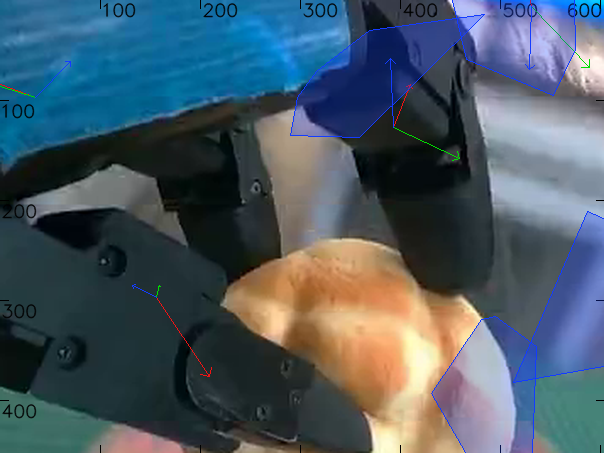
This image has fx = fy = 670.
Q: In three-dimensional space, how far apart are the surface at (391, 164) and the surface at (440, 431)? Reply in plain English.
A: It comes to 2.2 inches.
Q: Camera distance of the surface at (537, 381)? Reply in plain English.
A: 19.0 inches, roughly.
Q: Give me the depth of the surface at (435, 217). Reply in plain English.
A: The surface at (435, 217) sits about 5.5 inches away.
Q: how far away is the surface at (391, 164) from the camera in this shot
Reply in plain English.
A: About 5.4 inches from the camera.
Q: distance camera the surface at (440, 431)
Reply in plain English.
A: 5.0 inches or so.
